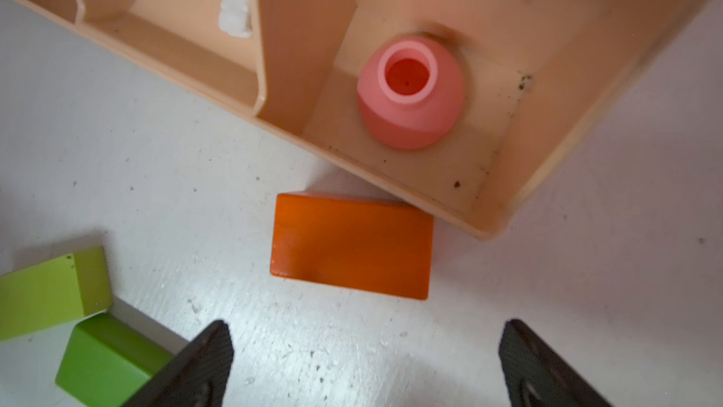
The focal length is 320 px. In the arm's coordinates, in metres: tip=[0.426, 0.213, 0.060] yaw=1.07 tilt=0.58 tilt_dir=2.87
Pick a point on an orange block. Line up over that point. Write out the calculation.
Orange block: pixel (353, 243)
Where the gripper would land: (388, 289)
Gap right in the image ≈ -0.010 m
Gap up in the image ≈ 0.023 m
Image right, in the arm's axes = (cos(yaw), sin(yaw)) = (cos(1.07), sin(1.07)) = (0.480, 0.877)
Image up, in the arm's axes = (-sin(yaw), cos(yaw)) = (-0.877, 0.480)
Move = gap right × image right + gap up × image up = -0.010 × (0.480, 0.877) + 0.023 × (-0.877, 0.480) = (-0.025, 0.002) m
Goal = tip + move = (0.426, 0.213) + (-0.025, 0.002) = (0.401, 0.215) m
Distance to move = √((-0.025)² + 0.002²) = 0.025 m
Lined up already (within 0.02 m)? 0.025 ≥ 0.02, so no
